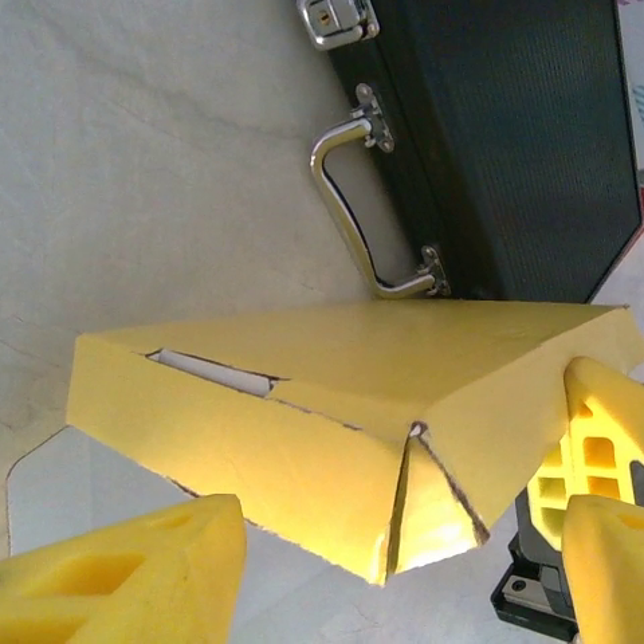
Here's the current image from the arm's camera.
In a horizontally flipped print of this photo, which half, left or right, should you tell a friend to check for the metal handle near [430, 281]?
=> left
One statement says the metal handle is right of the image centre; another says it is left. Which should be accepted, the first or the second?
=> the first
